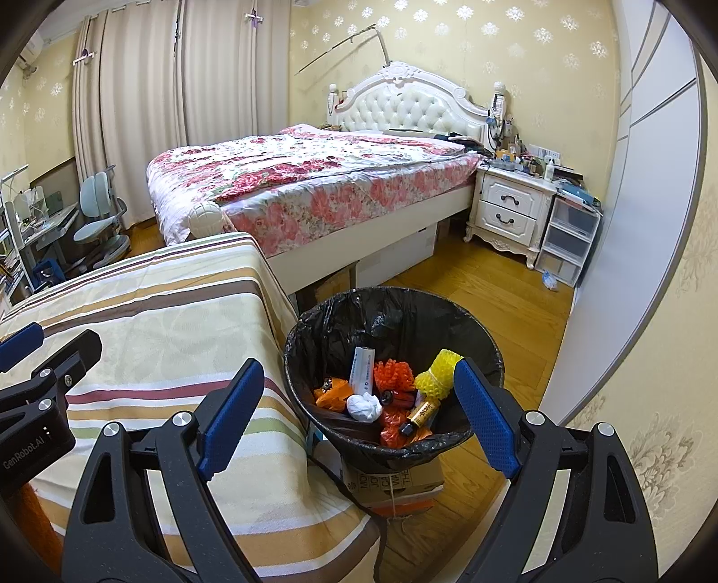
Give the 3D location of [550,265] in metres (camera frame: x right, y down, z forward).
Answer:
(1.247, -0.158, 1.494)

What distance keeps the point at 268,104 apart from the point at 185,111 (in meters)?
1.013

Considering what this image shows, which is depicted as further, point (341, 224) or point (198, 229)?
point (341, 224)

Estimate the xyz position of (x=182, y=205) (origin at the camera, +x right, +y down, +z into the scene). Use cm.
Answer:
(-50.6, -23.9, 64.5)

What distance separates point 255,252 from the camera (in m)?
0.407

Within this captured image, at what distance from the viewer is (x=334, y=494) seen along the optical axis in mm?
274

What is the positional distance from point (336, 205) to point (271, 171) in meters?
0.255

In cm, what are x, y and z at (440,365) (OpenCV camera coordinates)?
(10.8, 10.2, 35.0)

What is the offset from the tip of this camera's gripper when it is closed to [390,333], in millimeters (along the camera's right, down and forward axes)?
(47, 33, 301)

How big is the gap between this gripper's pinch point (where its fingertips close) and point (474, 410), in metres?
0.059

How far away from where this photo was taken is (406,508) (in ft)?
1.595

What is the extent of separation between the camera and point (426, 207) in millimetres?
1366

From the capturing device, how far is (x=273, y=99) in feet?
8.526

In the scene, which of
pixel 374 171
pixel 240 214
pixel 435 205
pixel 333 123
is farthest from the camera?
pixel 333 123

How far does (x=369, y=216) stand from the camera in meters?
1.072

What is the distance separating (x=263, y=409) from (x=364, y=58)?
3120 mm

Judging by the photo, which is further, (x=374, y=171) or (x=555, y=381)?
(x=374, y=171)

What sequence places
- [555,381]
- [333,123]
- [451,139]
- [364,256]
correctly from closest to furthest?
[555,381] → [364,256] → [451,139] → [333,123]

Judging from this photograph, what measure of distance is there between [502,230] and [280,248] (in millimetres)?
1439

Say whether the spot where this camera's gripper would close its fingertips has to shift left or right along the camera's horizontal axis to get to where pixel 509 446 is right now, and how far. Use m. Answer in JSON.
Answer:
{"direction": "right", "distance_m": 0.040}

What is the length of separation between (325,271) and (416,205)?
0.583 meters

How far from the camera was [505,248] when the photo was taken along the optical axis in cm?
166.6

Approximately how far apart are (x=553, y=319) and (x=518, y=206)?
735mm

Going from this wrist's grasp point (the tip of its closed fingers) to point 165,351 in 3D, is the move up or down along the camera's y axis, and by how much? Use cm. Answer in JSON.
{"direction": "down", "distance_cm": 2.6}

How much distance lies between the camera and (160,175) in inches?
43.60

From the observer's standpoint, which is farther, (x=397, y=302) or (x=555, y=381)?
(x=555, y=381)

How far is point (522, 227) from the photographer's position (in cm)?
150.8
